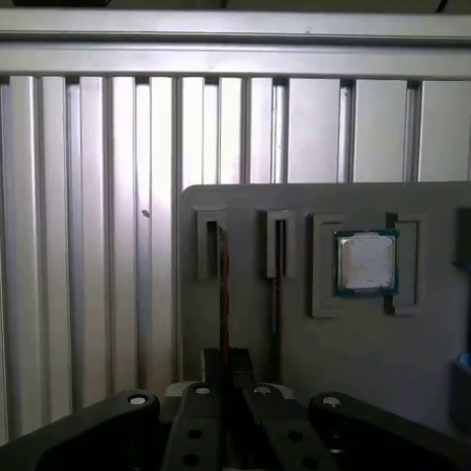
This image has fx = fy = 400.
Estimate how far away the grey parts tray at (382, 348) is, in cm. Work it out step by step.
Actual span: about 17.1 cm
Opposite edges: (180, 307), (469, 307)
Span in pixels = 469 - 180 = 289 px
Depth = focal length * actual span / span in pixels = 400 * 17.1 / 289 = 23.7 cm
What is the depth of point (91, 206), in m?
0.233
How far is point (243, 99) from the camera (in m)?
0.230
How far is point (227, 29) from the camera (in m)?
0.226
